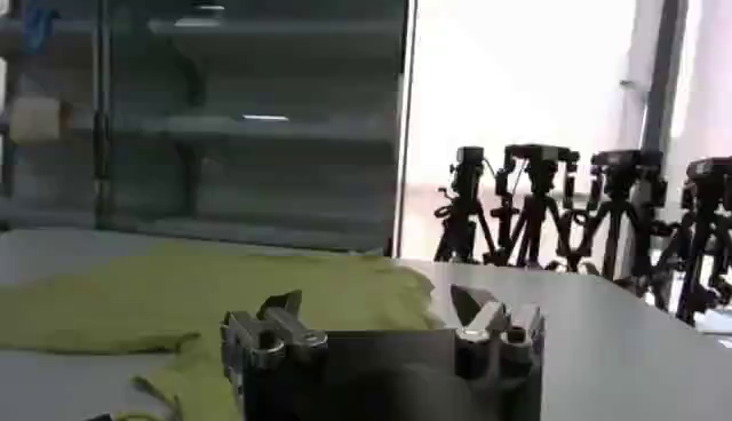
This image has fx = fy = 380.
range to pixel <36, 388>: 28 centimetres.
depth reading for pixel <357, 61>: 153 centimetres.
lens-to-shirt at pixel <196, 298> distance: 48 centimetres.
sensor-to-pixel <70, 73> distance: 173 centimetres.
